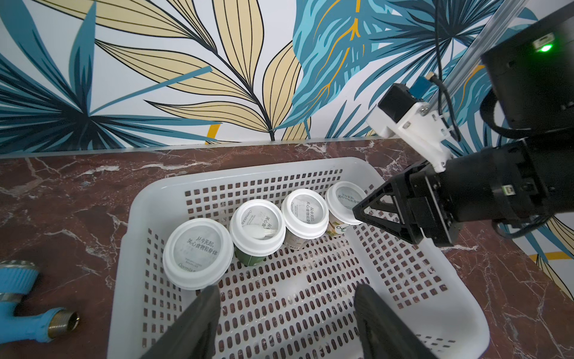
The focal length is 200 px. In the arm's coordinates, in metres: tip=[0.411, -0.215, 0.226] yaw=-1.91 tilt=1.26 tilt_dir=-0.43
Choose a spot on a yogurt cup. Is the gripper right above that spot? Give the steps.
Yogurt cup: at (198, 252)
Going straight down, the gripper lands at: (241, 351)
Offset right in the picture ≈ -0.066 m
Offset up in the picture ≈ 0.072 m
Picture right, in the arm's axes = (cos(yaw), sin(yaw)) = (cos(-1.91), sin(-1.91)) = (-0.333, -0.943)
Picture up, in the arm's axes = (-sin(yaw), cos(yaw)) = (0.943, -0.333)
Move = offset right * picture right + offset up * picture up = -0.066 * (-0.333, -0.943) + 0.072 * (0.943, -0.333) = (0.090, 0.038) m
Goal = tip + move = (0.411, -0.215) + (0.090, 0.038) = (0.501, -0.177) m
Length of the move = sqrt(0.090^2 + 0.038^2) = 0.098 m
Lined up (within 0.02 m)? 0.098 >= 0.02, so no
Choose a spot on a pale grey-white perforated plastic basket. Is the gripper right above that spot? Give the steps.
Pale grey-white perforated plastic basket: at (288, 316)
Going straight down, the gripper lands at: (241, 351)
Offset right in the picture ≈ 0.056 m
Offset up in the picture ≈ 0.036 m
Picture right, in the arm's axes = (cos(yaw), sin(yaw)) = (cos(-1.91), sin(-1.91)) = (-0.333, -0.943)
Picture up, in the arm's axes = (-sin(yaw), cos(yaw)) = (0.943, -0.333)
Move = offset right * picture right + offset up * picture up = 0.056 * (-0.333, -0.943) + 0.036 * (0.943, -0.333) = (0.015, -0.065) m
Goal = tip + move = (0.411, -0.215) + (0.015, -0.065) = (0.426, -0.280) m
Length of the move = sqrt(0.015^2 + (-0.065)^2) = 0.067 m
Lined up (within 0.02 m)? 0.067 >= 0.02, so no
